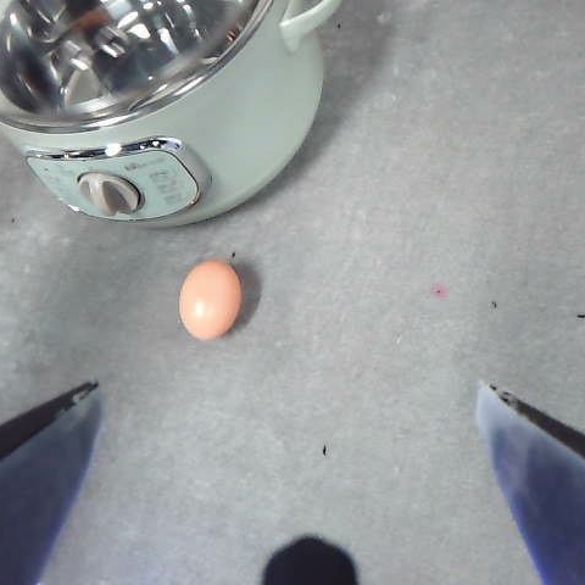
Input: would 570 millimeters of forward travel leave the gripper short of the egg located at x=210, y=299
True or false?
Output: false
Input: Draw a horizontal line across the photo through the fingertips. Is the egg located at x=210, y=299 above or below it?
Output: The egg located at x=210, y=299 appears above the fingertips in the photo.
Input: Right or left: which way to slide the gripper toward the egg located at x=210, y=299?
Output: For the egg located at x=210, y=299, it's left.
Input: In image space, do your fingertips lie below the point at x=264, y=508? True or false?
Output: False.
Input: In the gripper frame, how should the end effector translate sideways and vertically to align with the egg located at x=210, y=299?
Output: Move 63 millimeters to the left and 69 millimeters down.
